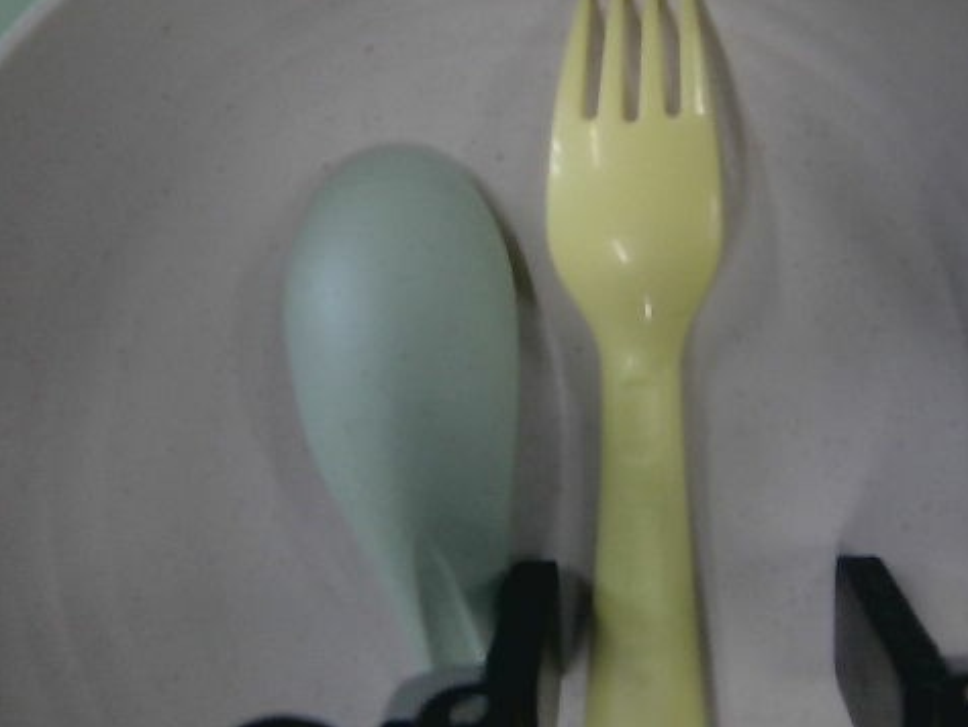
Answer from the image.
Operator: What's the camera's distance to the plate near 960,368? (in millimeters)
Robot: 154
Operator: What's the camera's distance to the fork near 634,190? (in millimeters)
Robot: 139
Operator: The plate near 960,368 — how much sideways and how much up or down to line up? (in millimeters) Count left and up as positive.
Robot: [-43, +43]
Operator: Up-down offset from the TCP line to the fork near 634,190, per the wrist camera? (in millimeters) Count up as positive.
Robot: +72
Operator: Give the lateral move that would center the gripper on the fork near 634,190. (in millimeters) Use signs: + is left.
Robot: +10
